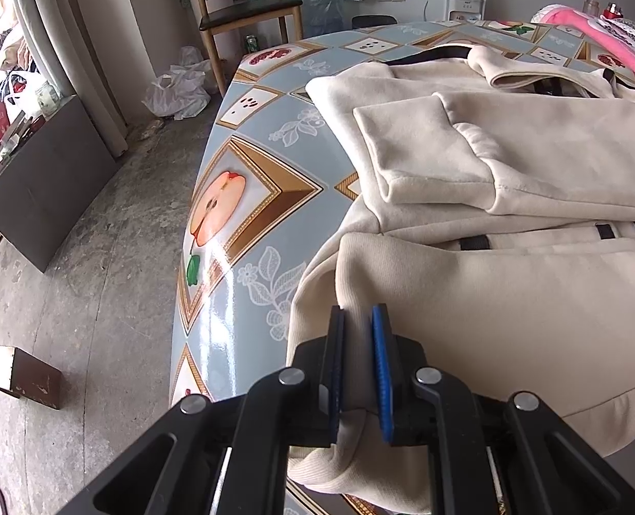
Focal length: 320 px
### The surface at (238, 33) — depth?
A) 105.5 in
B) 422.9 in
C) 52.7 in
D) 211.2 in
C) 52.7 in

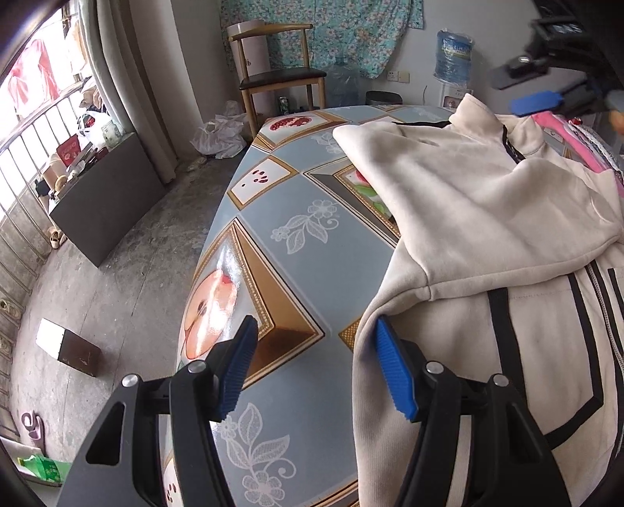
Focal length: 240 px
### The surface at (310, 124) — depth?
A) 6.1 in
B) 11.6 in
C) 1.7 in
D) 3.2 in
B) 11.6 in

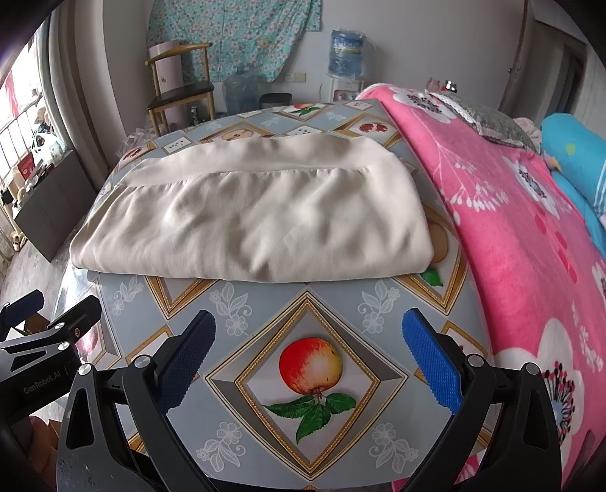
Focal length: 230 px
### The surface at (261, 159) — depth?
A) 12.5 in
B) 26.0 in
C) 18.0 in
A) 12.5 in

